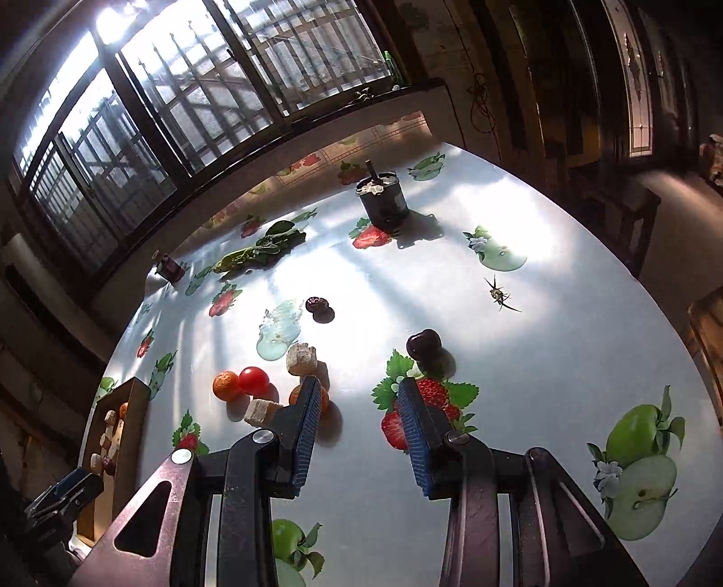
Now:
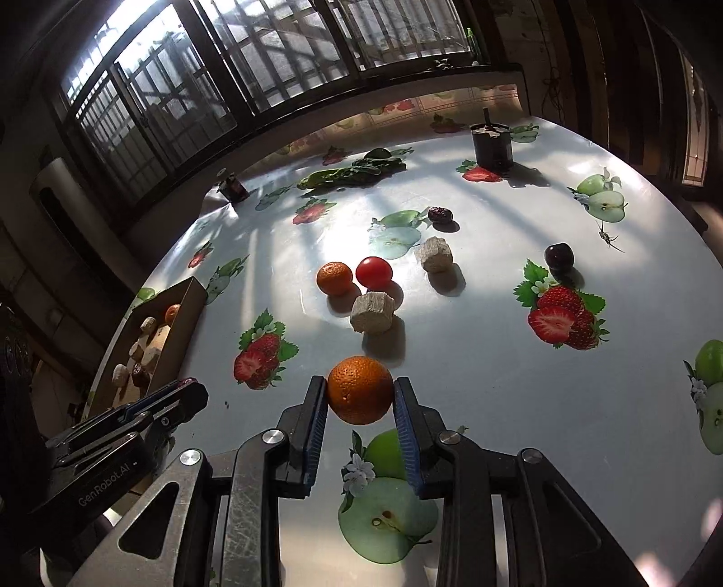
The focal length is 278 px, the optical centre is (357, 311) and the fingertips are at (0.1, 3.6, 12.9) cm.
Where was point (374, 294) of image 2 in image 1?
[259, 402]
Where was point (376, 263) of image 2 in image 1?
[254, 373]
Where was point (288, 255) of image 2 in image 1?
[203, 353]
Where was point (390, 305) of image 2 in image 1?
[272, 411]
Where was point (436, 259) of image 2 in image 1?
[297, 367]
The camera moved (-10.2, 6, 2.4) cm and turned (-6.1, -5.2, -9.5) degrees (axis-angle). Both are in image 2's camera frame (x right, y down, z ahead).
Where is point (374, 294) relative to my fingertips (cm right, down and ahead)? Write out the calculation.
Match in image 1: (259, 402)
Lens distortion: too large to triangulate
Depth ~ 21.0 cm
Right of the camera = (x - centre x) * depth / focal length = (374 - 357) * 21.0 / 278 = 1.3 cm
Down from the camera = (y - centre y) * depth / focal length = (294 - 311) * 21.0 / 278 = -1.3 cm
Offset = (right, down, depth) - fingertips = (1.3, -1.3, 21.0) - (0.1, 3.6, 12.9) = (1.2, -4.9, 8.1) cm
Would the fingertips close on that exact spot? no
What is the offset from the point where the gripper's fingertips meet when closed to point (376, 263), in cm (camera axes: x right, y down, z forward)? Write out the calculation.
Match in image 1: (254, 373)
Lens distortion: too large to triangulate
Depth ~ 23.8 cm
Right of the camera = (x - centre x) * depth / focal length = (376 - 357) * 23.8 / 278 = 1.6 cm
Down from the camera = (y - centre y) * depth / focal length = (263 - 311) * 23.8 / 278 = -4.1 cm
Offset = (right, down, depth) - fingertips = (1.6, -4.1, 23.8) - (0.1, 3.6, 12.9) = (1.5, -7.7, 10.9) cm
Would the fingertips close on that exact spot? no
